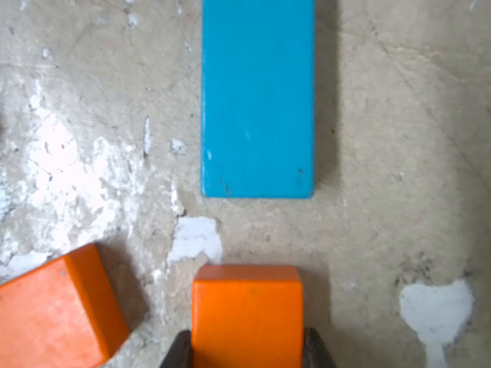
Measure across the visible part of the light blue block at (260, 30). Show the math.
Physical size ≈ 2.8 cm
Edge pixels: (203, 30), (313, 31)
Size in the image = √((313 - 203)² + (31 - 30)²) = 110 px
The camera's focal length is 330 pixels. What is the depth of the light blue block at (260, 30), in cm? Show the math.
Distance from the camera = focal length × physical size / size in the image = 330 × 2.8 / 110 = 8.4 cm
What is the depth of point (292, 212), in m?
0.098
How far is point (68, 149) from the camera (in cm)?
10.3
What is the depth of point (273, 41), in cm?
8.4
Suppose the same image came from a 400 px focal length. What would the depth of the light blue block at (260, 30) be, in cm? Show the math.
Distance from the camera = focal length × physical size / size in the image = 400 × 2.8 / 110 = 10.2 cm
